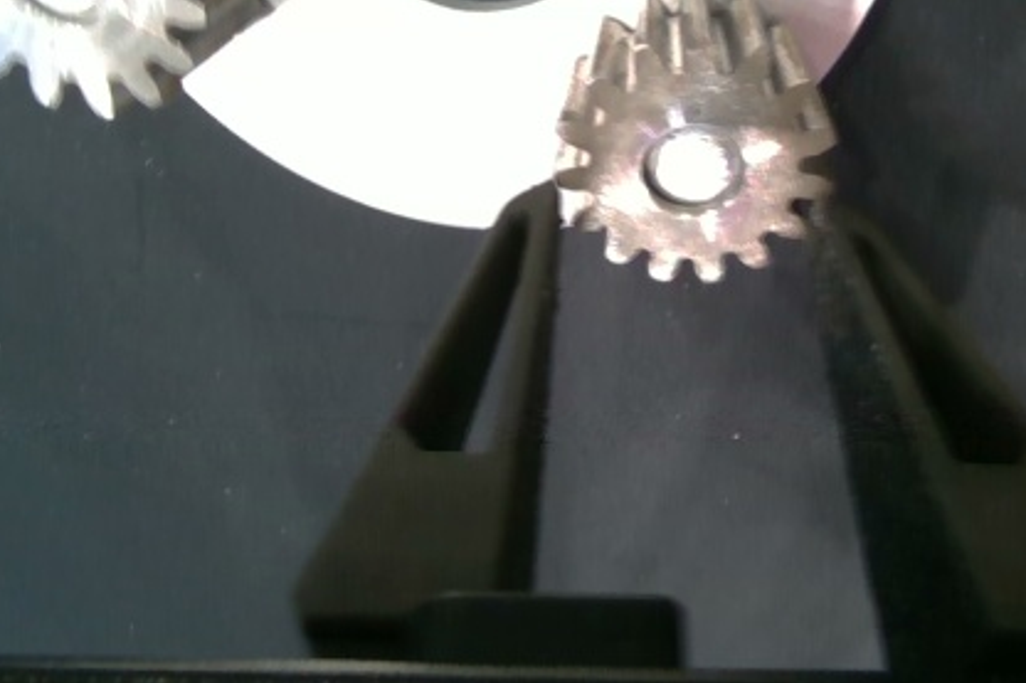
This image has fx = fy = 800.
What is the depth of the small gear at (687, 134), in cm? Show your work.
Real size ≈ 4.0 cm
Opposite edges: (558, 175), (819, 94)
Size in pixels = sqrt((819 - 558)^2 + (175 - 94)^2) = 273 px
Depth = focal length * real size / size in pixels = 800 * 4.0 / 273 = 11.7 cm
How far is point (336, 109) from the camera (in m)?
0.148
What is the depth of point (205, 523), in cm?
22.5
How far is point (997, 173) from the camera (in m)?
0.157
